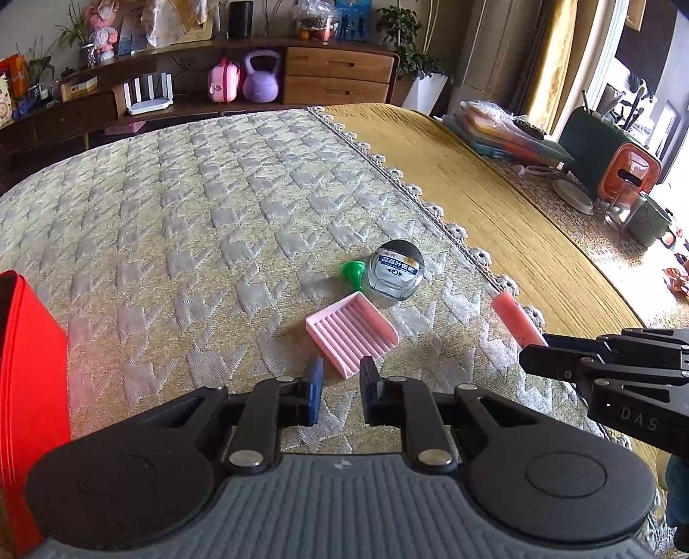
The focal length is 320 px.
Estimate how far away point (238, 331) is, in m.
0.189
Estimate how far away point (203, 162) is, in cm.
31.1
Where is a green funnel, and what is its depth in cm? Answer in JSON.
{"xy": [354, 272], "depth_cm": 21.7}
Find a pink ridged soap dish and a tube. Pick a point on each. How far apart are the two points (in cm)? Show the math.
Pink ridged soap dish: pixel (351, 333), depth ≈ 19.2 cm
Tube: pixel (515, 316), depth ≈ 18.1 cm
Difference across the image ≈ 10.3 cm
Depth difference = 19.2 - 18.1 = 1.1 cm
Total distance = sqrt(difference across the image^2 + depth difference^2) = sqrt(10.3^2 + 1.1^2) = 10.4 cm
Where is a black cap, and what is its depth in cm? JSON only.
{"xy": [401, 249], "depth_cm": 23.3}
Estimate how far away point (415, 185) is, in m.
0.328
